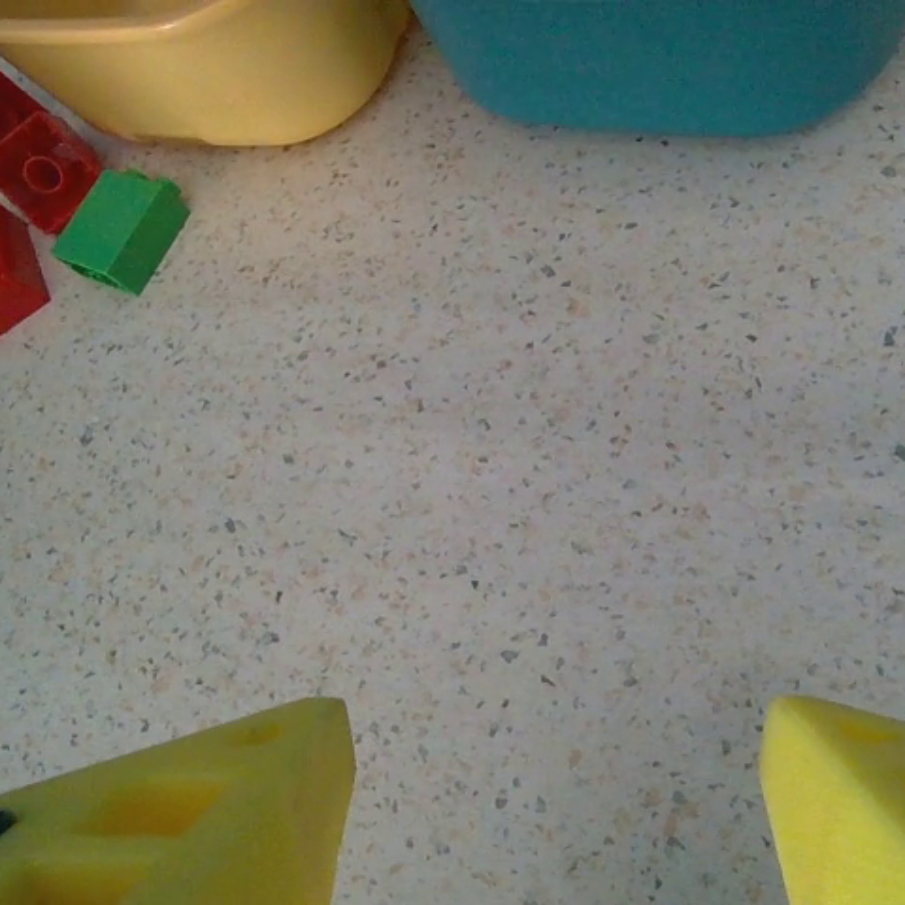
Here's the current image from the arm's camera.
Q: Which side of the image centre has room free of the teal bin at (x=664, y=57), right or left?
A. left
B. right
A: A.
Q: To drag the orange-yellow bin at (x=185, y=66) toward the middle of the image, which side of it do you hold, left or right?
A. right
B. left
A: A.
